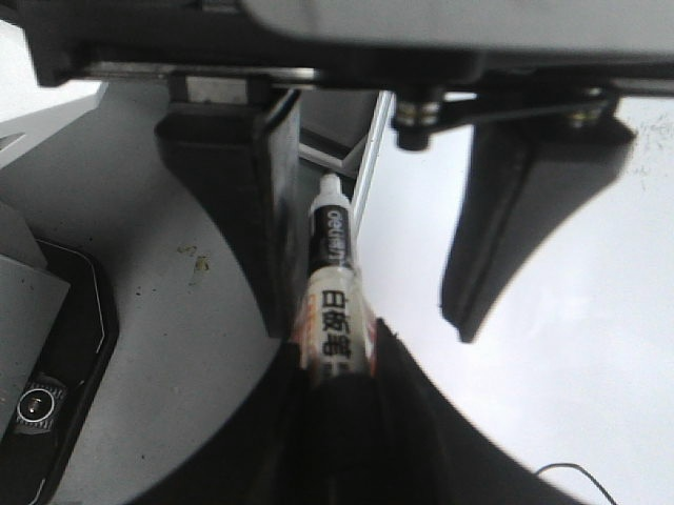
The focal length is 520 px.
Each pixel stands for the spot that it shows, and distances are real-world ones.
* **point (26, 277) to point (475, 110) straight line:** 78.0 centimetres
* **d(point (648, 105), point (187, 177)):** 38.3 centimetres
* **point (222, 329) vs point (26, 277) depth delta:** 43.1 centimetres
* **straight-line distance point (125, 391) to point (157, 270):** 25.8 centimetres
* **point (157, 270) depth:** 114.7 centimetres
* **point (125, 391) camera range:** 106.3 centimetres
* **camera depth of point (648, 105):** 38.5 centimetres
